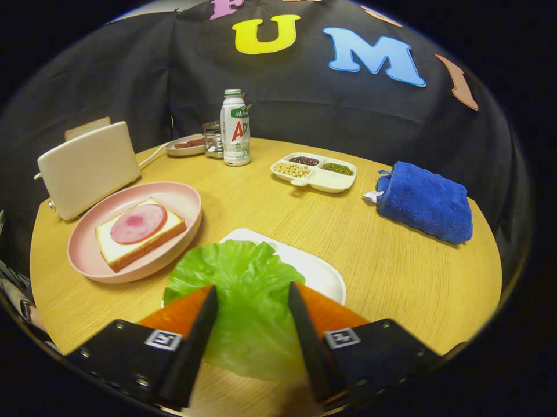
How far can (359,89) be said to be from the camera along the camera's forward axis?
534mm

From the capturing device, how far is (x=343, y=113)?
1.988 ft

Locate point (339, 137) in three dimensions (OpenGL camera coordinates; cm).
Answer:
(24.4, 31.5, -65.4)

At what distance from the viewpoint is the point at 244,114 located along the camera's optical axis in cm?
39.1

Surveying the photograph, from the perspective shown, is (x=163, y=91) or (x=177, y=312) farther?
(x=163, y=91)

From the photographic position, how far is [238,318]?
0.102 metres

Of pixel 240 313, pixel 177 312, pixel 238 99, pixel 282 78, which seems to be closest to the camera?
pixel 177 312

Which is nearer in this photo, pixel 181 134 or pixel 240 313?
pixel 240 313

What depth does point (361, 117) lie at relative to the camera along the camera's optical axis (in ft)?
1.922

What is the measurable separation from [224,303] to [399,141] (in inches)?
30.55

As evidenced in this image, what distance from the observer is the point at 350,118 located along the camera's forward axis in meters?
0.606

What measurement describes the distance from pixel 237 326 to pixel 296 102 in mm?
813

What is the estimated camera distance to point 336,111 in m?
0.613

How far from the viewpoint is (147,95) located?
56.4cm

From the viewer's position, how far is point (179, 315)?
0.073 metres

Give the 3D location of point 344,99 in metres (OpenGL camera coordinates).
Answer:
(0.277, 0.491, -0.579)

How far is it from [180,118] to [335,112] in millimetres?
768

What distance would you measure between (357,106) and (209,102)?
2.261 feet

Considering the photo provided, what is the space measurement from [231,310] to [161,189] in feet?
0.970

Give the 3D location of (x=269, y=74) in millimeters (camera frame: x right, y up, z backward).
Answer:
(-12, 689, -618)

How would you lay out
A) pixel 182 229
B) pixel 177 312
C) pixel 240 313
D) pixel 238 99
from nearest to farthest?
pixel 177 312, pixel 240 313, pixel 182 229, pixel 238 99

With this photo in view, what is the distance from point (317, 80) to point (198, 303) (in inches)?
33.72

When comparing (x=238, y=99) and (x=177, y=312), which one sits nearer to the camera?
(x=177, y=312)
